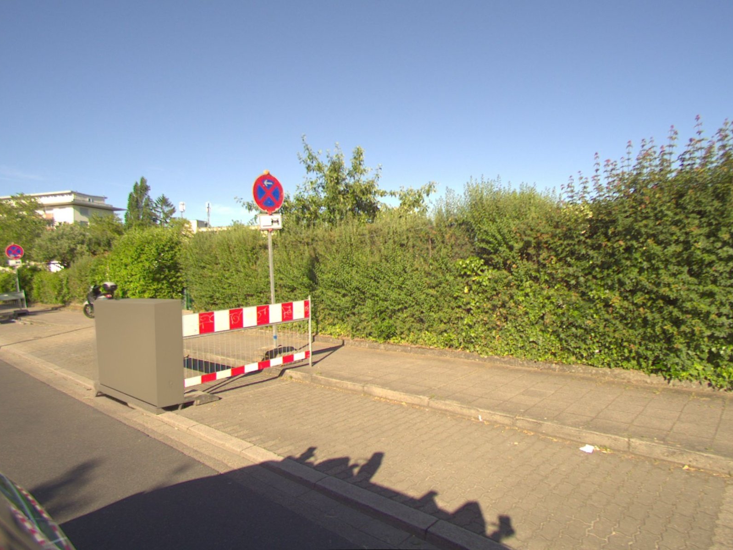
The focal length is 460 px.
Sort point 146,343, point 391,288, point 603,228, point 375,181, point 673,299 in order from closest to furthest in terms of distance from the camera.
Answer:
point 673,299 < point 603,228 < point 391,288 < point 146,343 < point 375,181

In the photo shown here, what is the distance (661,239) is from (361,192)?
7.48 metres

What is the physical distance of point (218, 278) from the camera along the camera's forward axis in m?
11.9

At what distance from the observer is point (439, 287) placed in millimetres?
7373

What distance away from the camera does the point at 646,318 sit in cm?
522

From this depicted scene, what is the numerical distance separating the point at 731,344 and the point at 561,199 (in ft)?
8.74

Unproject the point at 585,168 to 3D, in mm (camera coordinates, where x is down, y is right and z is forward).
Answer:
(-1297, 2758, 5647)

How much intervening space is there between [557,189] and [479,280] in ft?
5.59

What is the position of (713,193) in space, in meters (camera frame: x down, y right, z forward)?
(-0.85, 3.75, 4.80)

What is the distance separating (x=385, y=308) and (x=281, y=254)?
121 inches

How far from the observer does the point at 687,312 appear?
4.98m

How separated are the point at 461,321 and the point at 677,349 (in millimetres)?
3048

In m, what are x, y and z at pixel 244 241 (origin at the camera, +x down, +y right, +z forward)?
(-0.78, -2.90, 11.06)

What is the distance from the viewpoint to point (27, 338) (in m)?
11.9

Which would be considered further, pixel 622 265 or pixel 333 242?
pixel 333 242

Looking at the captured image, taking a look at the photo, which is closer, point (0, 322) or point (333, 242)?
point (333, 242)

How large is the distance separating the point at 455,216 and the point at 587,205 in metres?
2.09

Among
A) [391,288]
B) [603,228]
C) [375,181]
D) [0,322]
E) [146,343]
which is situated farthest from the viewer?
[0,322]

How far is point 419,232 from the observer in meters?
7.90

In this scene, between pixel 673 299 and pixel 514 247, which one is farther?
pixel 514 247

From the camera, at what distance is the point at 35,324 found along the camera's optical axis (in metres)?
15.5

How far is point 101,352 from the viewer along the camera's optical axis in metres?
9.09

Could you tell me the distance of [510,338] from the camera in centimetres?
655
